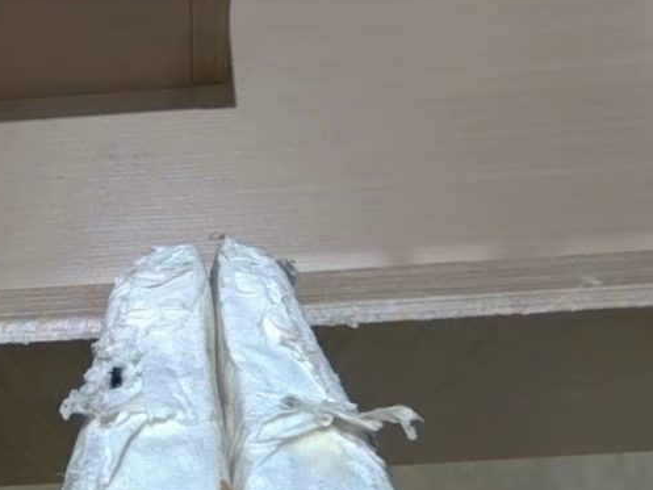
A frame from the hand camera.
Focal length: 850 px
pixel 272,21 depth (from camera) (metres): 0.490
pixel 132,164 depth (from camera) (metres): 0.443
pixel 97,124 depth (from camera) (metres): 0.450
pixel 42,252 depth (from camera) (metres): 0.419
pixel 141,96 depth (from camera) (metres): 0.458
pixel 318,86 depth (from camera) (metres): 0.475
